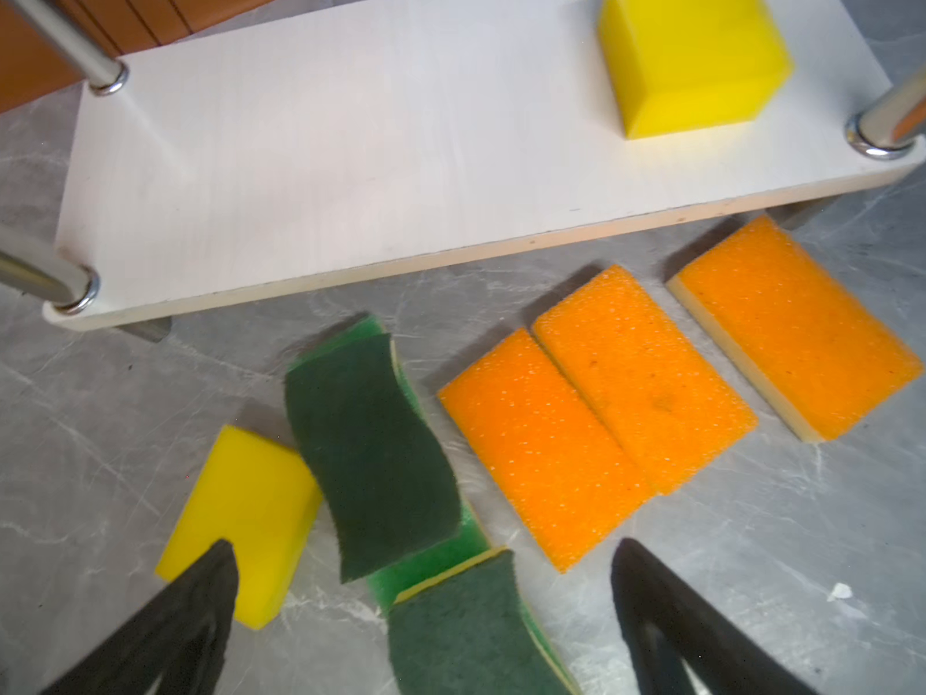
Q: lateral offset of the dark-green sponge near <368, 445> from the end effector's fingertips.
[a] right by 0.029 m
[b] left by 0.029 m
[b] left by 0.029 m
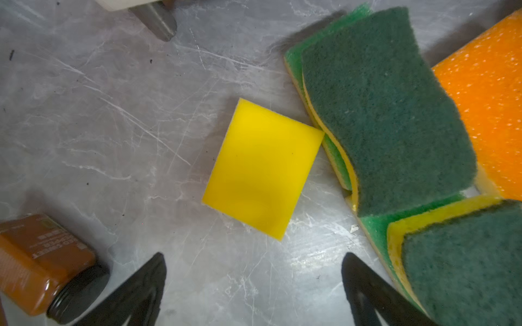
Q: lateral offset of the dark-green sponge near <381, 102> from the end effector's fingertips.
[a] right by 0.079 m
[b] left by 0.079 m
[a] right by 0.079 m
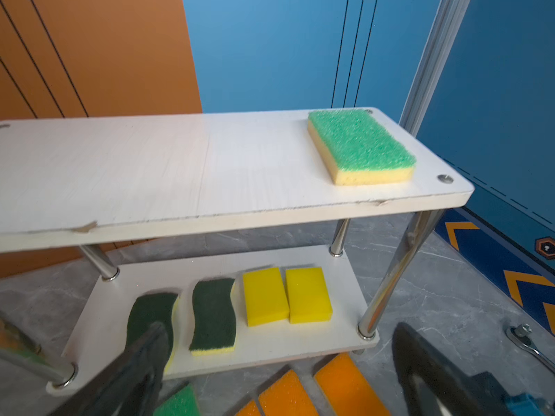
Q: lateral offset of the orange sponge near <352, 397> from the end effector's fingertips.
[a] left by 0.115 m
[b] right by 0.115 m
[b] right by 0.115 m
